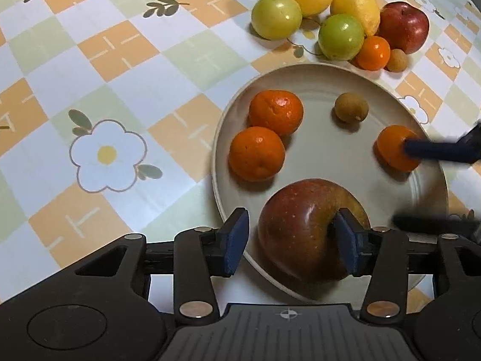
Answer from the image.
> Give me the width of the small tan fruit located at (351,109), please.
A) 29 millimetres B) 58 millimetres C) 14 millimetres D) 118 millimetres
A) 29 millimetres
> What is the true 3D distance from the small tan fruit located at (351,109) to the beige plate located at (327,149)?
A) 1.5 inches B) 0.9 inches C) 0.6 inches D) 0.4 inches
A) 1.5 inches
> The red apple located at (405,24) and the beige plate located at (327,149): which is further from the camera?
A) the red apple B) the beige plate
A) the red apple
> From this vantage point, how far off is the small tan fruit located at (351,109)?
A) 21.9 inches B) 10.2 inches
B) 10.2 inches
